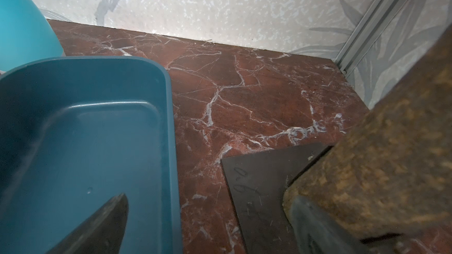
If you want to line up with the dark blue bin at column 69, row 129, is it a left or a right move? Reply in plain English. Looks like left.
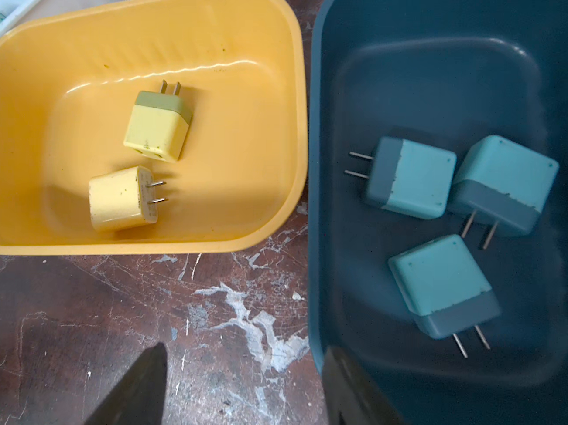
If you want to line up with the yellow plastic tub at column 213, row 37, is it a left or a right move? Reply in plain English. Looks like left.
